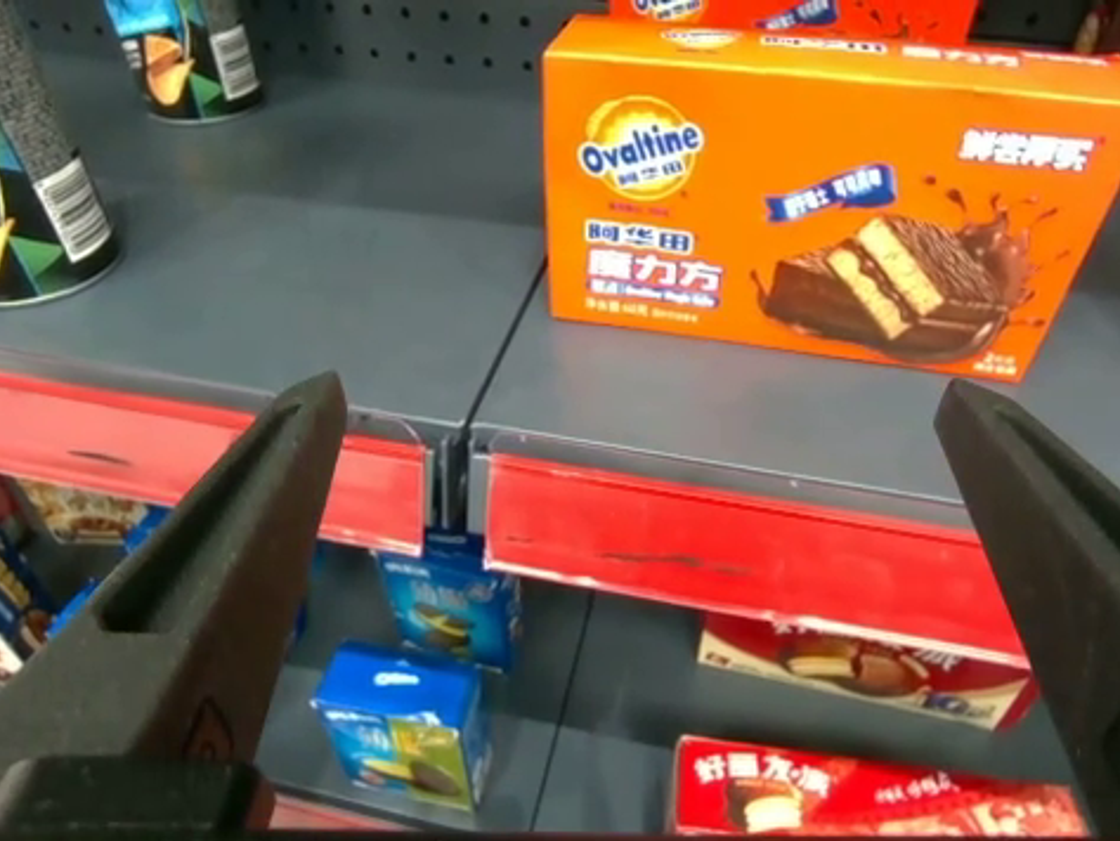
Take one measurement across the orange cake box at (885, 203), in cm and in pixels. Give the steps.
True size ≈ 16.6 cm
Edge pixels: (546, 172), (1099, 223)
Apparent size = √((1099 − 546)² + (223 − 172)²) = 555 px
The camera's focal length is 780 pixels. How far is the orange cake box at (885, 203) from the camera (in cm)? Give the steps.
Distance = focal length × true size ÷ apparent size = 780 × 16.6 ÷ 555 = 23.3 cm
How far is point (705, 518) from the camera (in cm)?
23.7
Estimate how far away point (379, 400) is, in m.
0.259
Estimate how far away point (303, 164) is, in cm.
39.0
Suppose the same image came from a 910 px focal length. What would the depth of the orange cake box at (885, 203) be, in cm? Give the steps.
Distance = focal length × true size ÷ apparent size = 910 × 16.6 ÷ 555 = 27.2 cm
